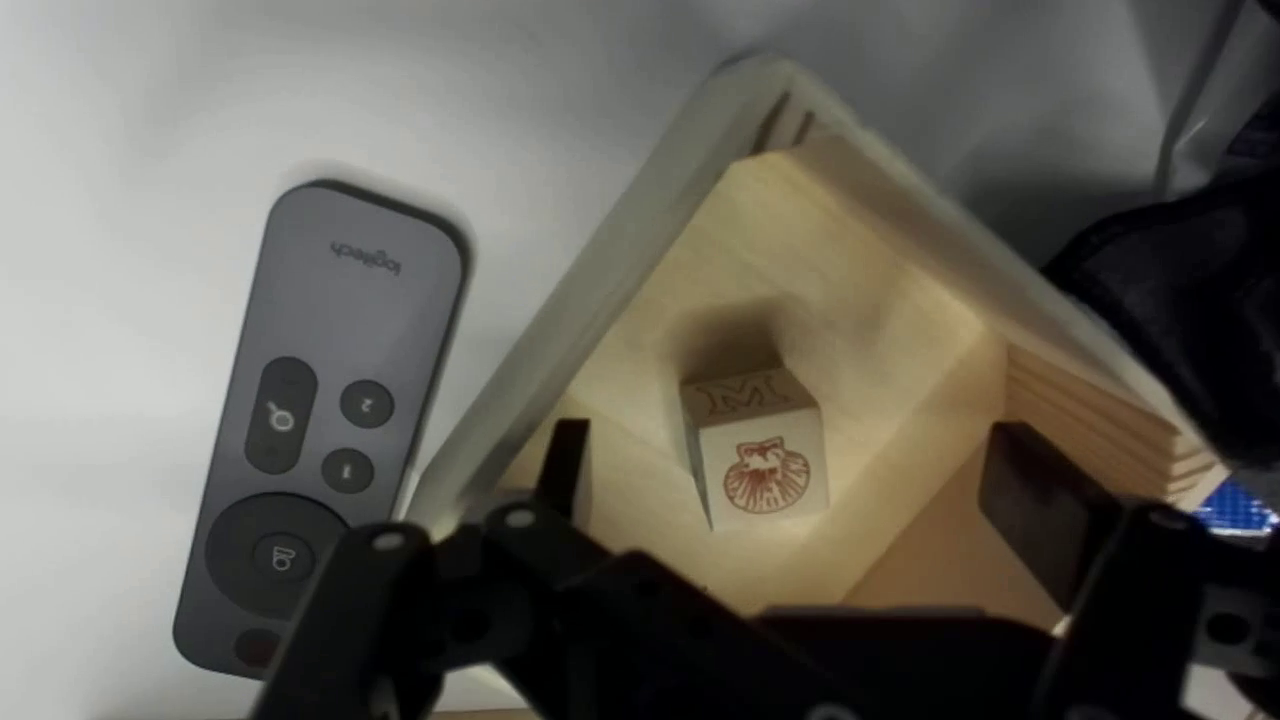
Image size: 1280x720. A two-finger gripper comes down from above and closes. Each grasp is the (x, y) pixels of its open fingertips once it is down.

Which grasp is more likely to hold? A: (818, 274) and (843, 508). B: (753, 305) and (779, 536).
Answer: B

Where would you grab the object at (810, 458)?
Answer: [[646, 450], [837, 414]]

